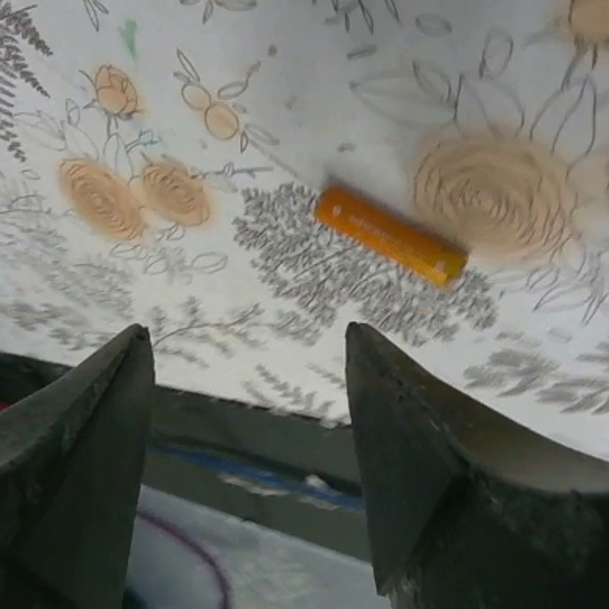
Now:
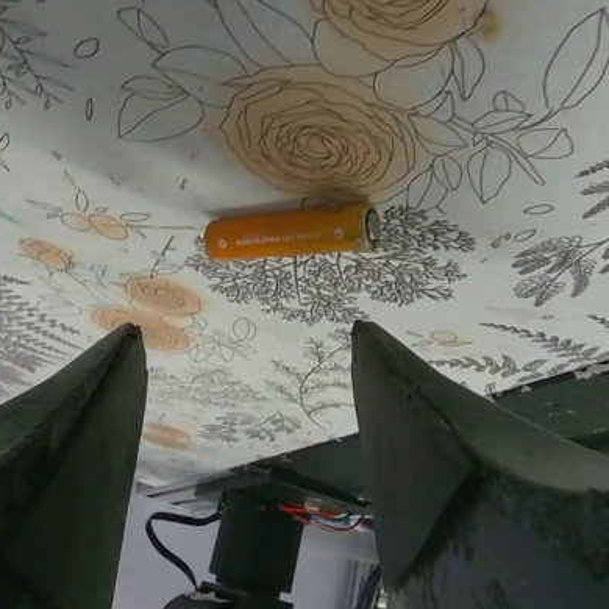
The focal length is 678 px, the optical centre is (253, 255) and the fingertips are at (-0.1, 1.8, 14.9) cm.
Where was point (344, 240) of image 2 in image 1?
[441, 274]
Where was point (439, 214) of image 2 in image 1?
[496, 296]
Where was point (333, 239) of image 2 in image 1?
[431, 267]
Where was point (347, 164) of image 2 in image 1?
[488, 229]
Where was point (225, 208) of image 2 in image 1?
[349, 184]
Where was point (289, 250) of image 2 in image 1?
[380, 250]
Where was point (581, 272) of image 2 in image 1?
[527, 384]
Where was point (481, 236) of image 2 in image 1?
[500, 326]
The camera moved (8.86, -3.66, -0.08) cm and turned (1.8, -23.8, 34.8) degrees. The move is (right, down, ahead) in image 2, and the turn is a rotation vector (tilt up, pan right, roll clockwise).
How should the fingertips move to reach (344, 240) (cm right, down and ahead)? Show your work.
In image 1: (441, 274)
Lens distortion: small
With the camera's turn undone = (441, 274) rotated by (-1.8, 23.8, -34.8) degrees = (762, 67)
Parallax in x = 762 - 344 = 418 px
Pixels from centre = 762 - 253 = 509 px
Depth = (focal length · move right - pixels from centre · move ahead) / parallax = (678 · 8.86 - 509 · (-0.08)) / 418 = (6007.08 - (-40.72)) / 418 = 6047.8 / 418 = 14.5 cm
Right of the camera = (x - centre x) · depth / focal length = (344 - 253) · 14.5 / 678 = 1.9 cm
Down from the camera = (y - centre y) · depth / focal length = (240 - 255) · 14.5 / 678 = -0.3 cm
Offset = (right, down, depth) - fingertips = (1.9, -0.3, 14.5) - (-0.1, 1.8, 14.9) = (2.0, -2.1, -0.4) cm
Would the fingertips close on that exact spot? maybe
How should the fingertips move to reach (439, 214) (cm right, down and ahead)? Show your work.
In image 1: (496, 296)
Lens distortion: small
With the camera's turn undone = (496, 296) rotated by (-1.8, 23.8, -34.8) degrees = (853, 43)
Parallax in x = 853 - 439 = 414 px
Pixels from centre = 853 - 253 = 600 px
Depth = (focal length · move right - pixels from centre · move ahead) / parallax = (678 · 8.86 - 600 · (-0.08)) / 414 = (6007.08 - (-48)) / 414 = 6055.08 / 414 = 14.6 cm
Right of the camera = (x - centre x) · depth / focal length = (439 - 253) · 14.6 / 678 = 4.0 cm
Down from the camera = (y - centre y) · depth / focal length = (214 - 255) · 14.6 / 678 = -0.9 cm
Offset = (right, down, depth) - fingertips = (4.0, -0.9, 14.6) - (-0.1, 1.8, 14.9) = (4.1, -2.7, -0.3) cm
Would the fingertips close on that exact spot? no
